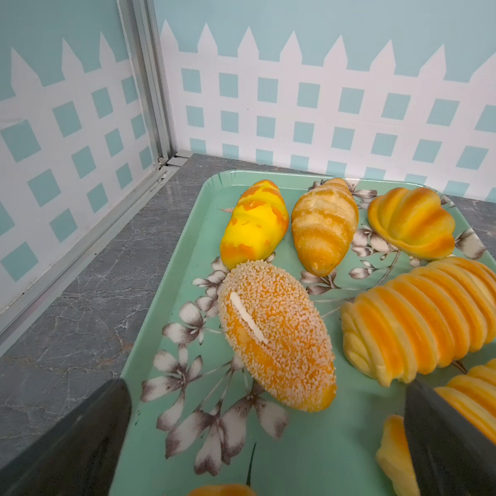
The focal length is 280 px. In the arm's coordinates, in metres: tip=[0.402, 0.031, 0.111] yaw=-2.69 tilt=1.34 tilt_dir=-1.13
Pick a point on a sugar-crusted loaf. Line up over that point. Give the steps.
Sugar-crusted loaf: at (274, 339)
Spot straight below the gripper: (253, 477)
Gap right in the picture ~ 0.011 m
Gap up in the picture ~ 0.055 m
Picture right, in the arm's axes = (cos(yaw), sin(yaw)) = (cos(-2.69), sin(-2.69)) = (-0.900, -0.436)
Picture up, in the arm's axes = (-sin(yaw), cos(yaw)) = (0.436, -0.900)
Move = gap right * picture right + gap up * picture up = 0.011 * (-0.900, -0.436) + 0.055 * (0.436, -0.900) = (0.014, -0.054) m
New position = tip + move = (0.402, 0.031) + (0.014, -0.054) = (0.416, -0.023) m
Distance to move = sqrt(0.014**2 + (-0.054)**2) = 0.056 m
Lined up already (within 0.02 m)? 0.056 >= 0.02, so no
